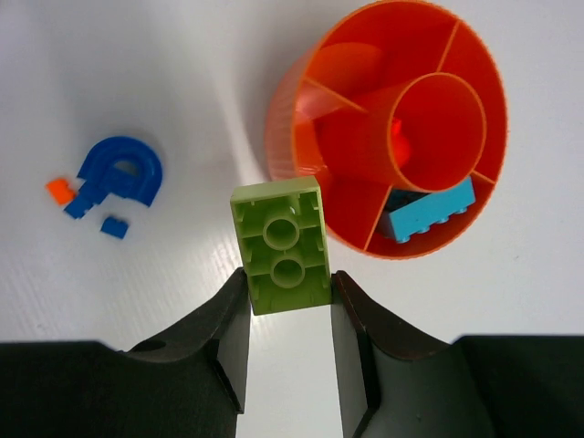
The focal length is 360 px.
the point at 124,234 distance from viewpoint: 10 inches.
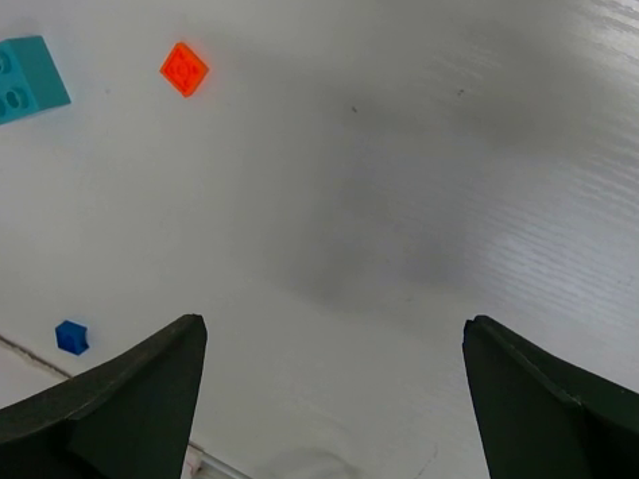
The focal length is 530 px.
the point at 45,321 distance from viewpoint: 13 inches.
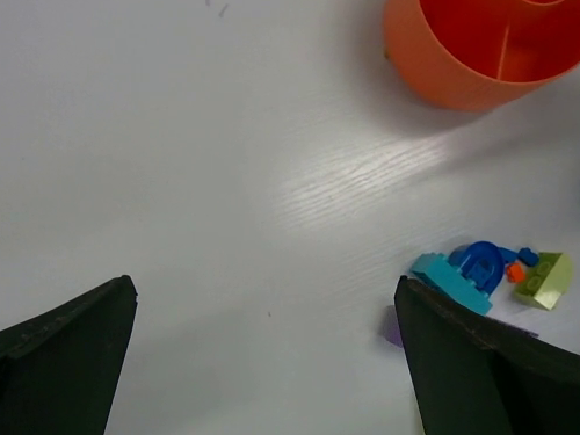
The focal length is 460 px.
the point at 283,362 distance from viewpoint: 15 inches.
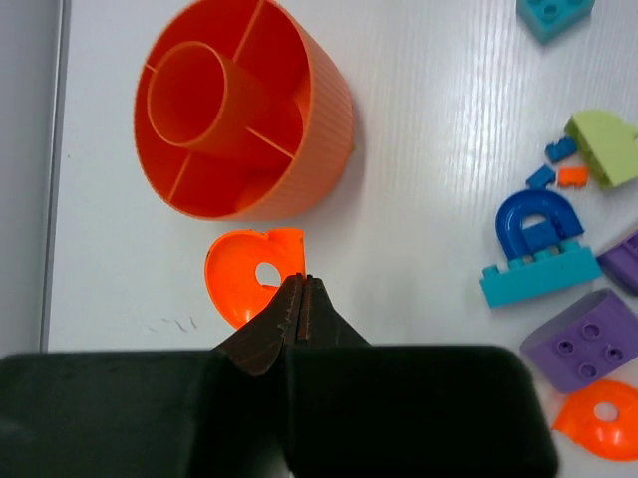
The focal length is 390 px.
the point at 313,243 distance from viewpoint: 13 inches.
